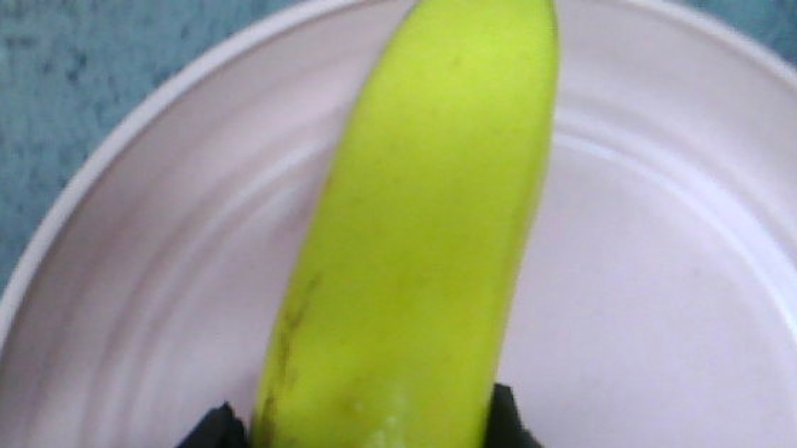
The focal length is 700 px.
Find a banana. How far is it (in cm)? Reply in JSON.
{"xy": [379, 374], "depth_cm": 11.0}
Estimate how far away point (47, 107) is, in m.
0.159
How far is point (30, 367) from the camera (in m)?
0.127
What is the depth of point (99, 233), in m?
0.133
